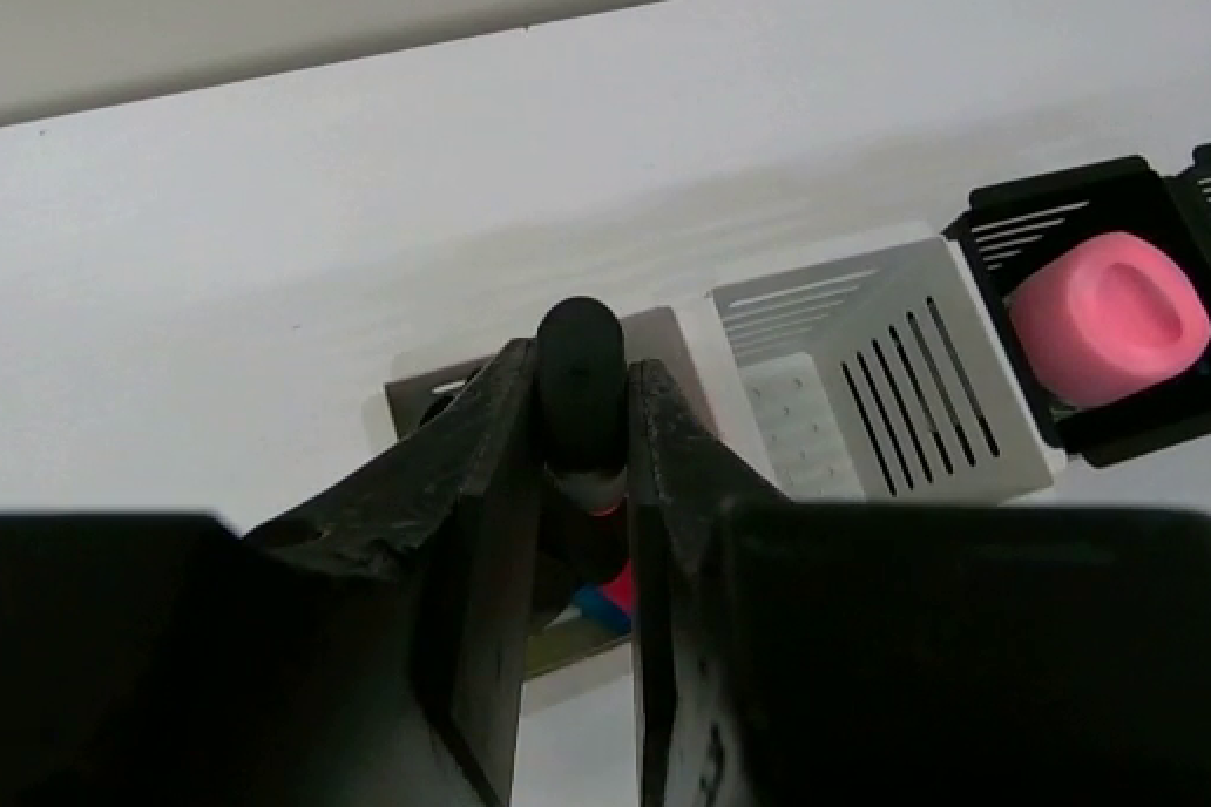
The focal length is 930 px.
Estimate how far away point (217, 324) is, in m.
0.32
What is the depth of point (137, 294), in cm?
32.1
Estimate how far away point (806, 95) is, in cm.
41.1
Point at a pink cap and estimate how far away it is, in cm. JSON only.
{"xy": [1108, 322], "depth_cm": 24.0}
